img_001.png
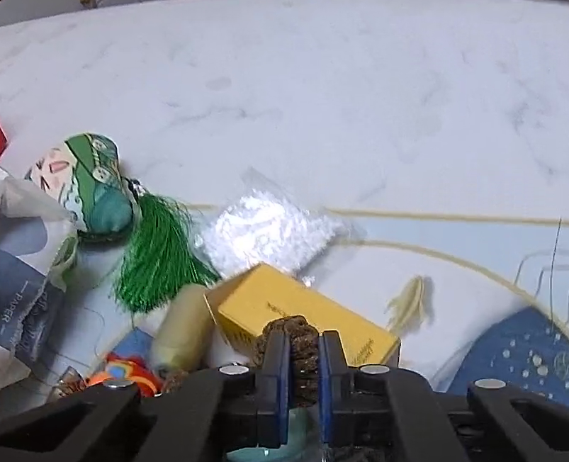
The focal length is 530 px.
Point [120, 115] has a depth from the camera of 38.3 cm.
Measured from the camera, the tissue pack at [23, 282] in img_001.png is 21.6 cm away.
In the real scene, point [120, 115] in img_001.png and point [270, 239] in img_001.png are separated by 19.3 cm, point to point.
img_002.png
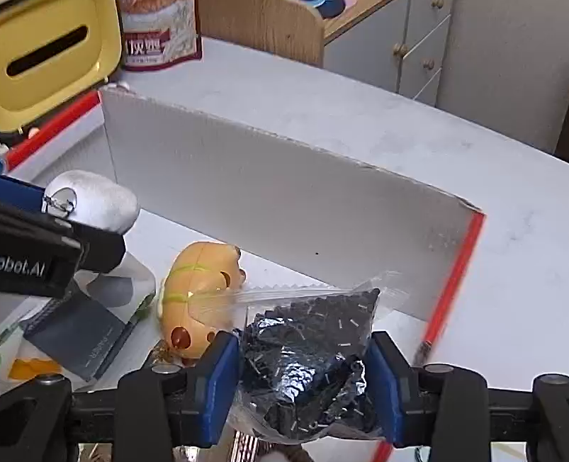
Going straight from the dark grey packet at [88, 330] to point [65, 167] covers 12.3 cm.
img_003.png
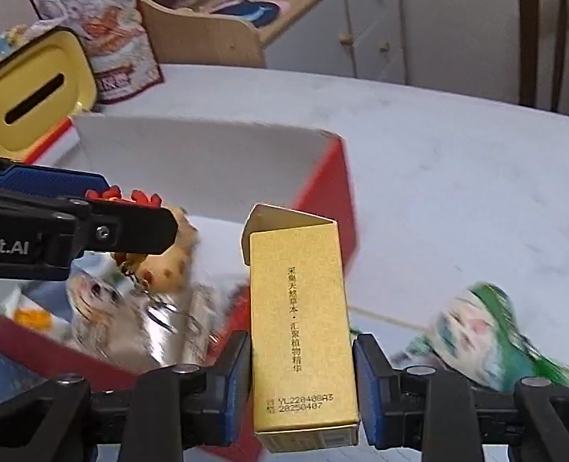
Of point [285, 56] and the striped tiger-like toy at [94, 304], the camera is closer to the striped tiger-like toy at [94, 304].
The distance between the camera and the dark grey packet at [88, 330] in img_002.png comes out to 29.7 cm.
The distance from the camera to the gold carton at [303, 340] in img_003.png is 13.6 cm.
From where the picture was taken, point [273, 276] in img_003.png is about 15.0 cm away.
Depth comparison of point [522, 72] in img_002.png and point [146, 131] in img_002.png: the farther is point [522, 72] in img_002.png.
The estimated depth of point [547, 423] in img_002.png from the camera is 7.3 cm.
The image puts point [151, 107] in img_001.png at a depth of 38.5 cm.
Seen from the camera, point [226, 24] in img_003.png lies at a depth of 68.6 cm.
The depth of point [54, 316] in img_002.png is 28.4 cm.
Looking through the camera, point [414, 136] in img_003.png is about 52.4 cm away.
